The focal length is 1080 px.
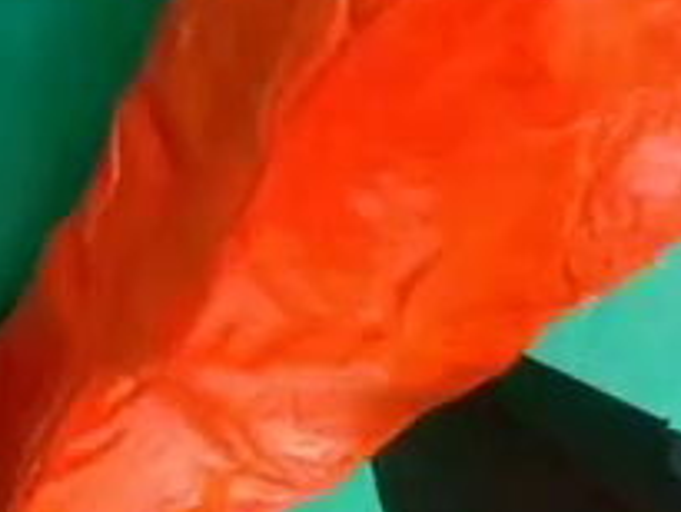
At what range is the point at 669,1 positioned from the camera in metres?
0.069

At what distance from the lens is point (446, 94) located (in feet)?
0.230

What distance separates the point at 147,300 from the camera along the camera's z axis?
0.080 m

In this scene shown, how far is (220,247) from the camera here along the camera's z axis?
7.5 cm

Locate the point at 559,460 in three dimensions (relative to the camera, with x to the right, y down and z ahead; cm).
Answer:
(1.4, 1.3, 7.8)

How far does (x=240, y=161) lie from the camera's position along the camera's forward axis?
74mm

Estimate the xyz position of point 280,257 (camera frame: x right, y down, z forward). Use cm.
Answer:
(-0.4, 0.0, 7.5)

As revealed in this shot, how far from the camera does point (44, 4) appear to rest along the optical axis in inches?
3.83

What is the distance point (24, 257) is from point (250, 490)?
39 millimetres

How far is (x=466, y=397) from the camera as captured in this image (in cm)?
8.9

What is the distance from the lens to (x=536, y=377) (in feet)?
0.301

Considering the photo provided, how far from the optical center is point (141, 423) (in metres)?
0.082

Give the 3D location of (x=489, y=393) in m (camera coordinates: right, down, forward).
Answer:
(0.011, 0.010, 0.088)
